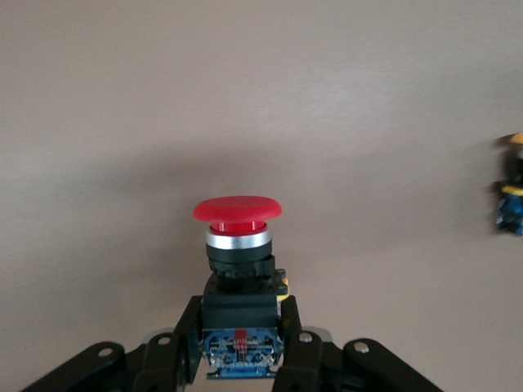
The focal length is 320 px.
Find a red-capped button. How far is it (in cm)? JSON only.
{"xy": [233, 216], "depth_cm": 13.0}
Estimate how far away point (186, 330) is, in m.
0.12
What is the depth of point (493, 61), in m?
0.23
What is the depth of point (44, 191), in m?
0.25
